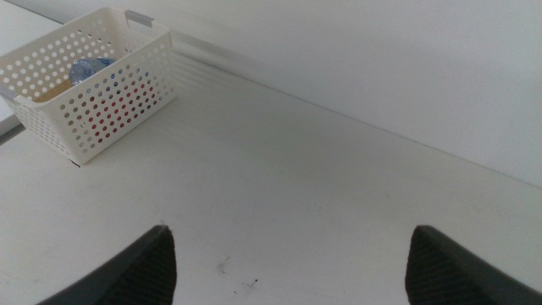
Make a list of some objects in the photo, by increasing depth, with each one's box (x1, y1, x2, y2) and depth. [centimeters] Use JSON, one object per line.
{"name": "white plastic basket", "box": [0, 8, 175, 164], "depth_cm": 59.7}
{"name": "clear plastic bottle", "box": [69, 58, 114, 85], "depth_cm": 64.6}

